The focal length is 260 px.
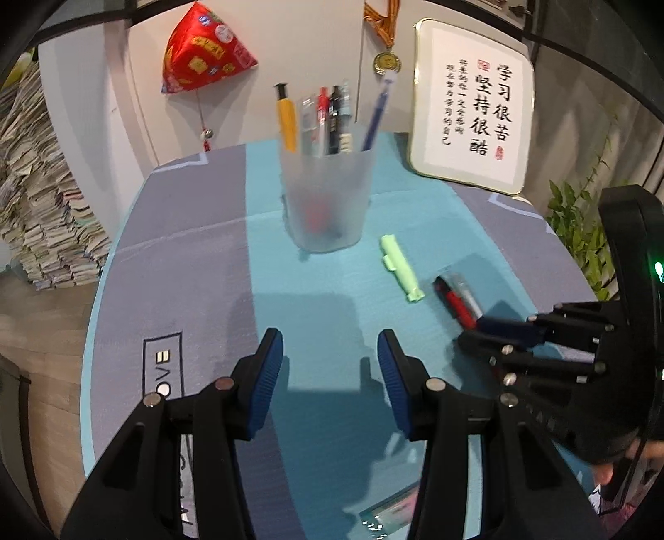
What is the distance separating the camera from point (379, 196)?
10.87 inches

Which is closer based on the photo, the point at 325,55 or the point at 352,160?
the point at 352,160

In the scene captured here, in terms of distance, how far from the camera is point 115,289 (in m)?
0.185

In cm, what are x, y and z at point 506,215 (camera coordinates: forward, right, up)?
(27.6, 23.0, 7.4)

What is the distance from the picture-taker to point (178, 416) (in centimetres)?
6.4

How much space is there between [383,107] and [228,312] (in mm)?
192

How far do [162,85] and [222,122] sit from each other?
0.602 feet

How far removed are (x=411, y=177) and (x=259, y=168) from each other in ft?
0.658

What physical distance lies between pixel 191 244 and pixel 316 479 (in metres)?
0.229

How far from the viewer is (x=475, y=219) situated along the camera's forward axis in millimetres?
265

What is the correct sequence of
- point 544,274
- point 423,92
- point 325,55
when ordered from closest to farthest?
1. point 544,274
2. point 423,92
3. point 325,55

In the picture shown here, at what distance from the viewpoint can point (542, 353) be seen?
165 millimetres

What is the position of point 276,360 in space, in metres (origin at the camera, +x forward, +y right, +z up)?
(0.110, -0.026, -0.041)

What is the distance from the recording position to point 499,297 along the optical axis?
0.661ft

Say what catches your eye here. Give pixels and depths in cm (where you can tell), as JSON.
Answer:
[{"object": "pale green highlighter", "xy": [401, 265], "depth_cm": 20.7}, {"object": "frosted pen cup", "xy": [326, 199], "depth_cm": 17.8}, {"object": "framed calligraphy board", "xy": [471, 124], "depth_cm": 26.5}, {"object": "small clear packet", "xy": [389, 516]}, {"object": "red pyramid ornament", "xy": [203, 54]}]

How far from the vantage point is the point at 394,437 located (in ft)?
0.441

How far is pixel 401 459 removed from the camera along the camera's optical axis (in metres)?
0.125
